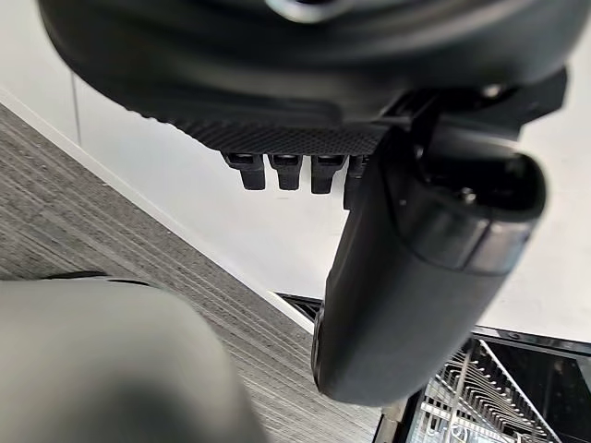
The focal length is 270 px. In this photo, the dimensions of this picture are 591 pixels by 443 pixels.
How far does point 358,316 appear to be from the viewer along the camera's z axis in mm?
58

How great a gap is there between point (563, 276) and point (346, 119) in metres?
0.180

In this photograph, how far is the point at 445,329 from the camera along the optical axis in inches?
2.10

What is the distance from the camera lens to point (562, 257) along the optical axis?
148 mm

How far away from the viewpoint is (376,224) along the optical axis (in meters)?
0.050

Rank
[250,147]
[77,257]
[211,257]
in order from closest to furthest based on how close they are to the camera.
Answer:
[250,147]
[77,257]
[211,257]

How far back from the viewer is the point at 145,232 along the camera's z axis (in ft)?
1.815

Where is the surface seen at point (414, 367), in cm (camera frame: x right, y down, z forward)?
(2.4, 3.0, 6.1)

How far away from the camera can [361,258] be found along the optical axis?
0.055 meters

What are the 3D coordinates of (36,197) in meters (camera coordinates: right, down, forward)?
(-0.462, -0.059, 0.459)

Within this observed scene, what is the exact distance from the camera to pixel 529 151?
0.113m

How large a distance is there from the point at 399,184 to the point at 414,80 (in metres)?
0.017

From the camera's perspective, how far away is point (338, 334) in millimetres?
64

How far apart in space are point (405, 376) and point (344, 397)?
0.77 inches

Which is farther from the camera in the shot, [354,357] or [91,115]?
[91,115]

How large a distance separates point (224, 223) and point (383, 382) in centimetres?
34.6

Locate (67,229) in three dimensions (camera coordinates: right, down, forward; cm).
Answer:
(-42.5, -0.6, 48.0)

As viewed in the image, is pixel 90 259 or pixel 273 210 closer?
pixel 273 210

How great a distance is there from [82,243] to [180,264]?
170 millimetres

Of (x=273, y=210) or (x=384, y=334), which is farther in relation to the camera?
(x=273, y=210)

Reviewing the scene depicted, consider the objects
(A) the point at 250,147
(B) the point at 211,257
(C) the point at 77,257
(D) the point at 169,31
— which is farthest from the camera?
(B) the point at 211,257

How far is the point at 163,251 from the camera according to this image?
0.570 metres

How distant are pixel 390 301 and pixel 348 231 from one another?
0.056ft
